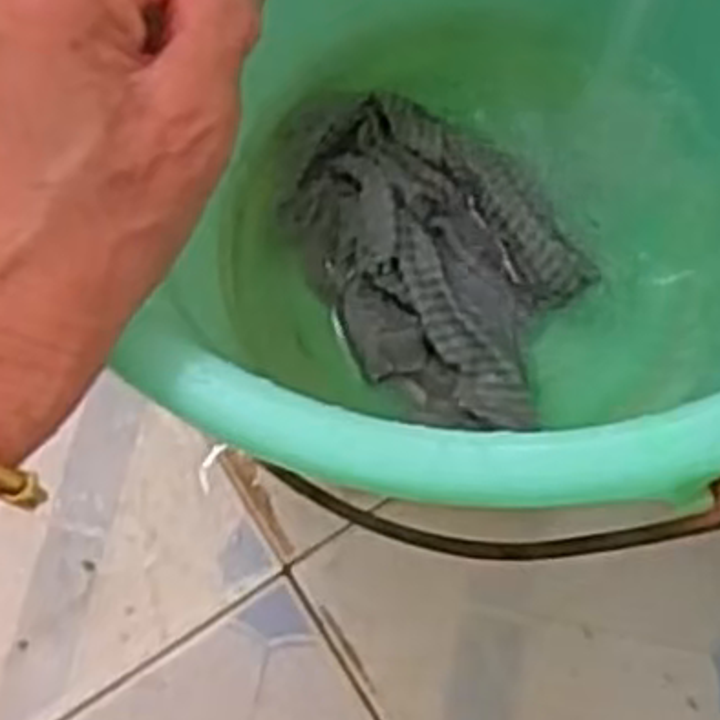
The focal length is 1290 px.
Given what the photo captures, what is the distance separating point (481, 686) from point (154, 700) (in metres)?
0.14

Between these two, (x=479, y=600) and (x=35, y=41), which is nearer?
(x=35, y=41)

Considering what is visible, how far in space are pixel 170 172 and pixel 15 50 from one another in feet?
0.13

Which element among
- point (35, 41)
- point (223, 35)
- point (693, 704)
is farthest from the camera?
point (693, 704)

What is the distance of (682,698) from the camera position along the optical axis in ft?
1.75

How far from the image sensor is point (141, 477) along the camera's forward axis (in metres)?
0.58

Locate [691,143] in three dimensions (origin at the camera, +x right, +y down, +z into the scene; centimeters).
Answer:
(14.6, -9.5, 55.2)

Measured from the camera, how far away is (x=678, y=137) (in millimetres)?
555

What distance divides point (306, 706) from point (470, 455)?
0.29 metres

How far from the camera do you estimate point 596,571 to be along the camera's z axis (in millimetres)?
554

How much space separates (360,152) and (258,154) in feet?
0.16

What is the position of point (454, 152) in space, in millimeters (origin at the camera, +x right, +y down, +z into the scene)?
(42, -92, 561)

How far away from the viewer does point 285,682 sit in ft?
1.81

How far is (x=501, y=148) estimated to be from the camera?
56.6 cm

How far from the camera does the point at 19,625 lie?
571 mm

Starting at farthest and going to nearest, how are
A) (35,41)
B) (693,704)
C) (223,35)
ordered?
(693,704) > (223,35) > (35,41)

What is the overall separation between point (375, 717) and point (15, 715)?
153 millimetres

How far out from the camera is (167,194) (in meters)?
0.28

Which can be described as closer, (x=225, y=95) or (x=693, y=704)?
(x=225, y=95)

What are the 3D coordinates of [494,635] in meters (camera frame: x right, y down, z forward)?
(0.057, 0.115, 0.551)

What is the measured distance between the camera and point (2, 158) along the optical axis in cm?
26.6

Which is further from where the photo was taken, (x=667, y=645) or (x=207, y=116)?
(x=667, y=645)

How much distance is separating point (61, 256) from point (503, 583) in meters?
0.34
